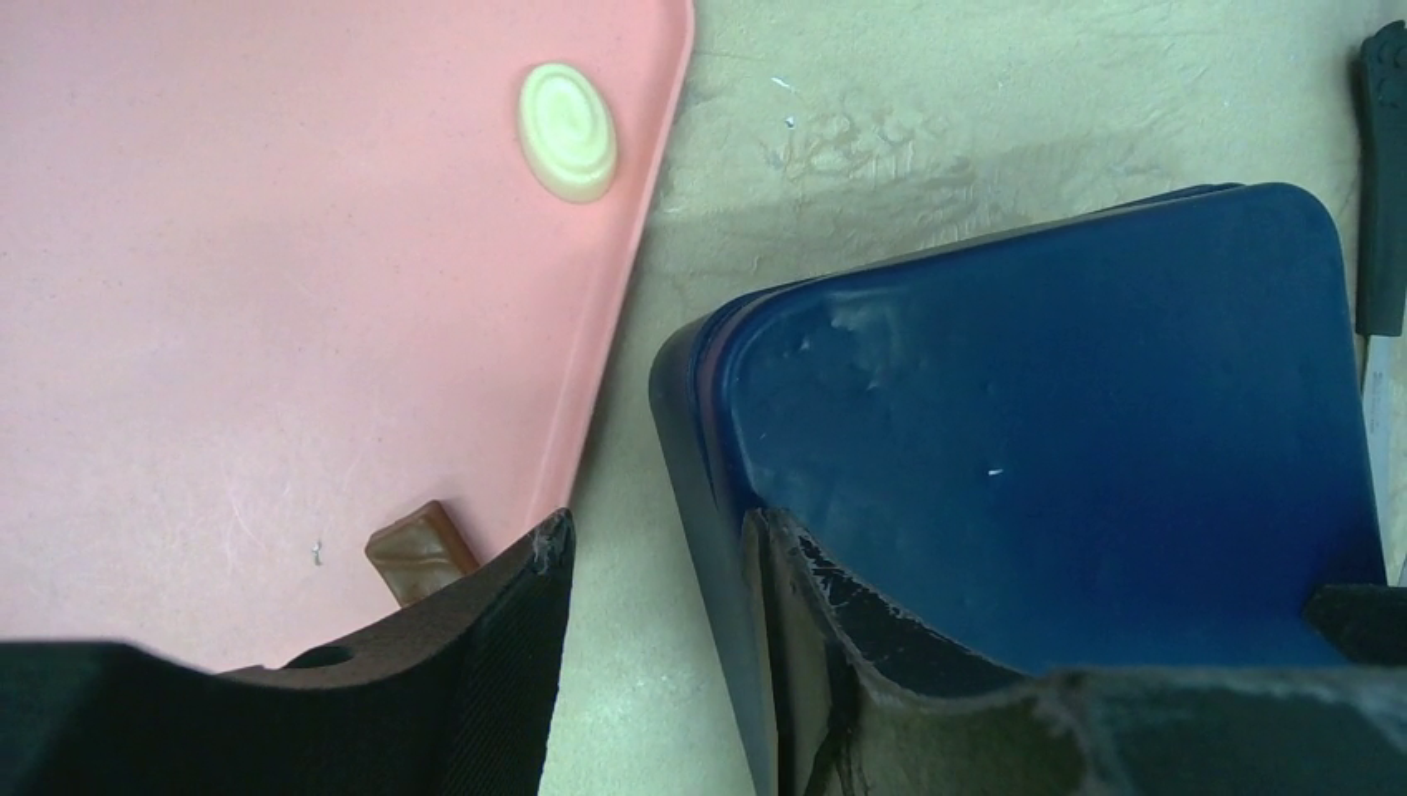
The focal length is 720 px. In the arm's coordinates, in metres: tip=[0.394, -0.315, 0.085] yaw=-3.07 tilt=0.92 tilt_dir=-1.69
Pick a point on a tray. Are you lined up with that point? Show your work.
Tray: pixel (309, 294)
Where the gripper would land if it went straight down: (631, 503)
Gap right in the picture ≈ -0.088 m
Gap up in the picture ≈ 0.056 m
Picture right, in the arm's axes = (cos(yaw), sin(yaw)) = (cos(-3.07), sin(-3.07)) = (-0.997, -0.072)
Picture up, in the arm's axes = (-sin(yaw), cos(yaw)) = (0.072, -0.997)
Move = gap right * picture right + gap up * picture up = -0.088 * (-0.997, -0.072) + 0.056 * (0.072, -0.997) = (0.092, -0.049) m
Target = tip + move = (0.394, -0.315) + (0.092, -0.049) = (0.486, -0.364) m
Length of the move = sqrt(0.092^2 + (-0.049)^2) = 0.104 m
Lined up (within 0.02 m)? 0.104 >= 0.02, so no
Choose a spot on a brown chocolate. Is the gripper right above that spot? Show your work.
Brown chocolate: pixel (417, 551)
Where the gripper would land if it went straight down: (631, 503)
Gap right in the picture ≈ -0.057 m
Gap up in the picture ≈ -0.011 m
Picture right, in the arm's axes = (cos(yaw), sin(yaw)) = (cos(-3.07), sin(-3.07)) = (-0.997, -0.072)
Picture up, in the arm's axes = (-sin(yaw), cos(yaw)) = (0.072, -0.997)
Move = gap right * picture right + gap up * picture up = -0.057 * (-0.997, -0.072) + (-0.011) * (0.072, -0.997) = (0.056, 0.015) m
Target = tip + move = (0.394, -0.315) + (0.056, 0.015) = (0.450, -0.300) m
Length of the move = sqrt(0.056^2 + 0.015^2) = 0.058 m
Lined up (within 0.02 m)? 0.058 >= 0.02, so no
